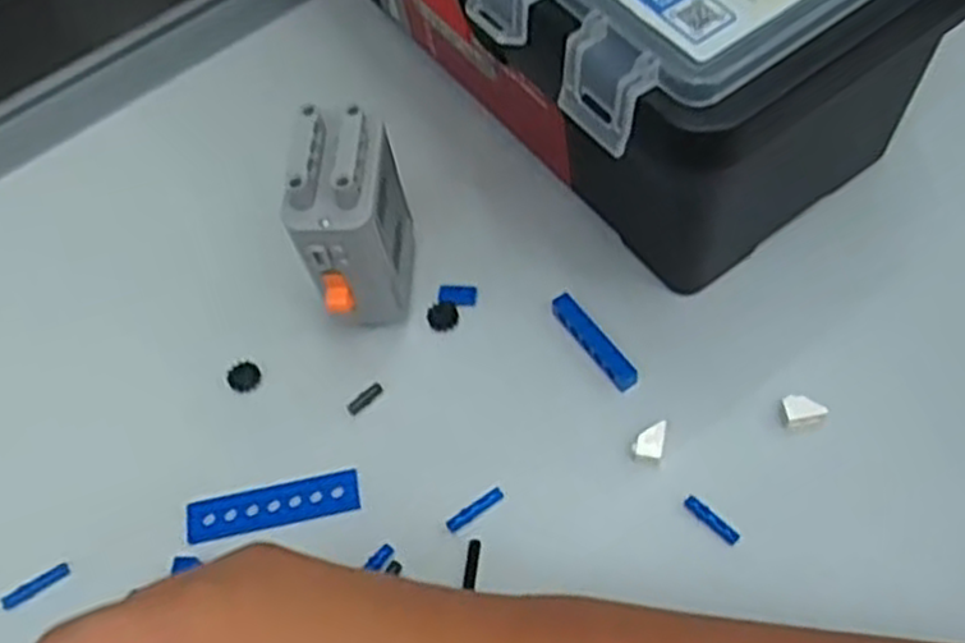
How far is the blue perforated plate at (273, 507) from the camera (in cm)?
35.6
